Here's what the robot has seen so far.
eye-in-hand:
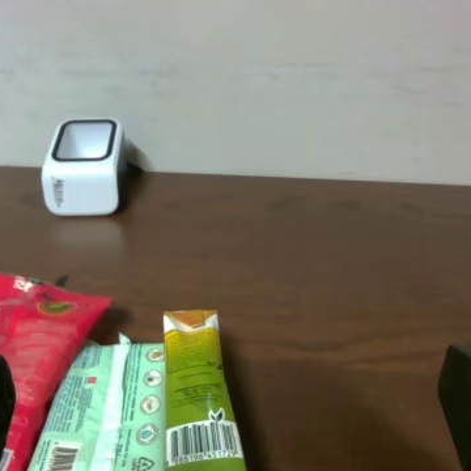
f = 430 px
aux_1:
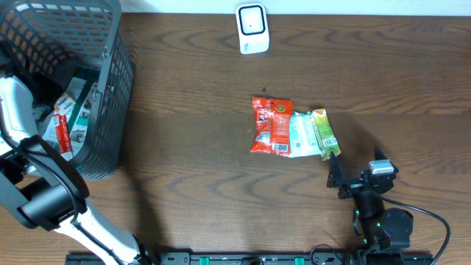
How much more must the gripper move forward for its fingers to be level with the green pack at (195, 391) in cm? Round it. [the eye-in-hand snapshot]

Approx. 10 centimeters

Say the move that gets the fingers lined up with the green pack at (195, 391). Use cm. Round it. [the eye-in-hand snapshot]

1 centimeter to the left, 10 centimeters down

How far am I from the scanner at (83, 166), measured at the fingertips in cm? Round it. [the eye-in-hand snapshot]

Approx. 44 centimeters

